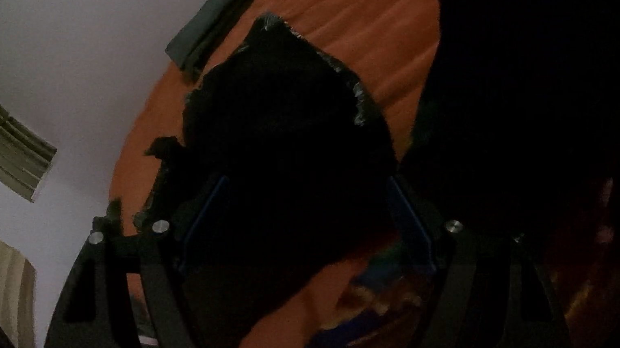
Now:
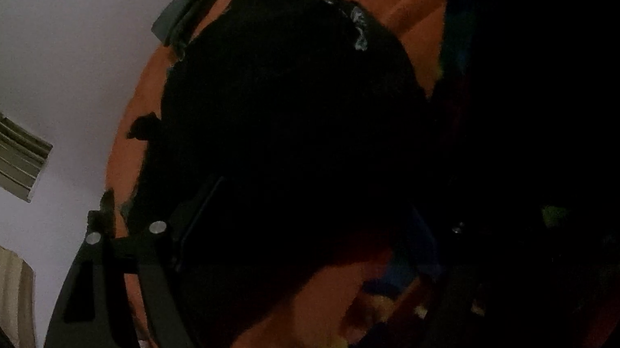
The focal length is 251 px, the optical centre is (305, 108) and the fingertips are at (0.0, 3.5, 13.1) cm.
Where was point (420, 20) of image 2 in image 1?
[404, 97]
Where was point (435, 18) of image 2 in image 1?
[414, 98]
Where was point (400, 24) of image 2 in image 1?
[388, 98]
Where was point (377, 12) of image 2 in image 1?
[374, 80]
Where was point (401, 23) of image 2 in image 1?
[390, 97]
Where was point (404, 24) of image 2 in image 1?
[391, 99]
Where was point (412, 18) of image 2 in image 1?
[399, 93]
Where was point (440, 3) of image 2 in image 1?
[420, 84]
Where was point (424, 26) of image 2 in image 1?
[406, 103]
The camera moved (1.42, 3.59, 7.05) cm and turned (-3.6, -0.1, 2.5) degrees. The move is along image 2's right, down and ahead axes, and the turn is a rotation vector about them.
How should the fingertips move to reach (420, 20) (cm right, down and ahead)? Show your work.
Same point in image 1: (404, 97)
Lens distortion: too large to triangulate
Depth ≈ 17.9 cm
Right of the camera ≈ 9.3 cm
Down from the camera ≈ -7.1 cm
Offset = (right, down, depth) − fingertips = (9.3, -7.1, 17.9) − (0.0, 3.5, 13.1) = (9.3, -10.6, 4.8) cm
Between the fingers? no
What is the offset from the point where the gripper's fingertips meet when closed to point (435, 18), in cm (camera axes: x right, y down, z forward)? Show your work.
Same point in image 1: (414, 98)
Lens distortion: too large to triangulate
Depth ≈ 17.0 cm
Right of the camera ≈ 10.3 cm
Down from the camera ≈ -7.1 cm
Offset = (right, down, depth) − fingertips = (10.3, -7.1, 17.0) − (0.0, 3.5, 13.1) = (10.3, -10.6, 3.9) cm
Between the fingers? no
